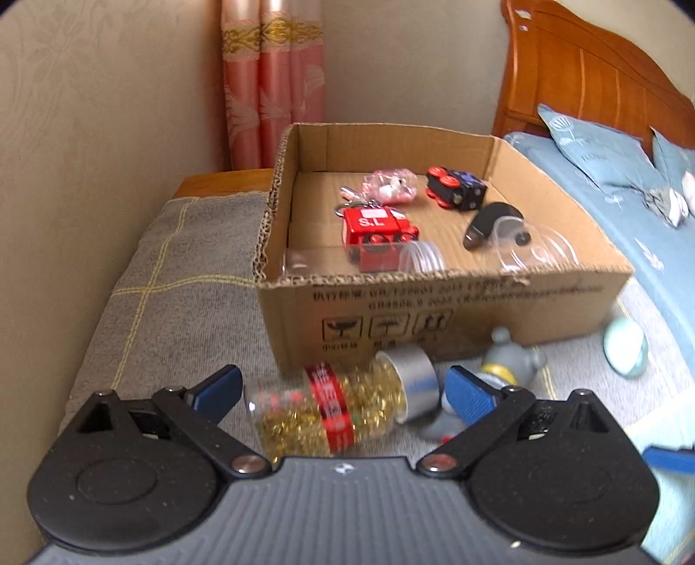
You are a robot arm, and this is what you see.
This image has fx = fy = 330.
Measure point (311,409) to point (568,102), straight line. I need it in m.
1.448m
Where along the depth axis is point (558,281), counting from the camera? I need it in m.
0.156m
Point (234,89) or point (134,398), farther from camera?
point (234,89)
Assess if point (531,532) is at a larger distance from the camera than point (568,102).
no
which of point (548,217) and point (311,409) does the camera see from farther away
point (548,217)
